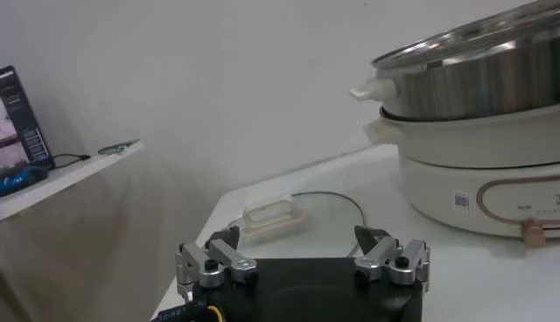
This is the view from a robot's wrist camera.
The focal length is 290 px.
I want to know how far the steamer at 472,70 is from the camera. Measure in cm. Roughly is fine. 26 centimeters.
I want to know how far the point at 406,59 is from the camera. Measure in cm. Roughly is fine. 30 centimeters.
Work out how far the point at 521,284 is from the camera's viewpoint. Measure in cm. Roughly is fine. 26 centimeters.
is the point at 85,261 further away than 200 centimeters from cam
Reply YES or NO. NO.
